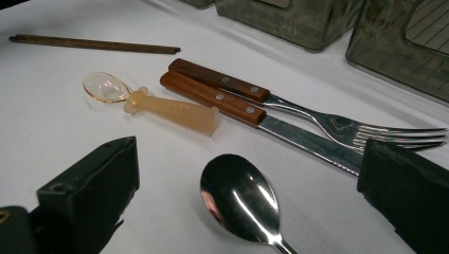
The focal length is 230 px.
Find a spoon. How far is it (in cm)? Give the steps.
Position in the image: (238, 198)
Edge pixels: (222, 227), (273, 193)
Apparent size = √((273 − 222)² + (227 − 193)²) = 61 px
Actual size ≈ 3.3 cm
Depth = focal length × actual size ÷ apparent size = 230 × 3.3 ÷ 61 = 12.4 cm
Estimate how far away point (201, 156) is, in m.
0.153
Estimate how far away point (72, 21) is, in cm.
33.4
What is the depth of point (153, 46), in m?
0.248
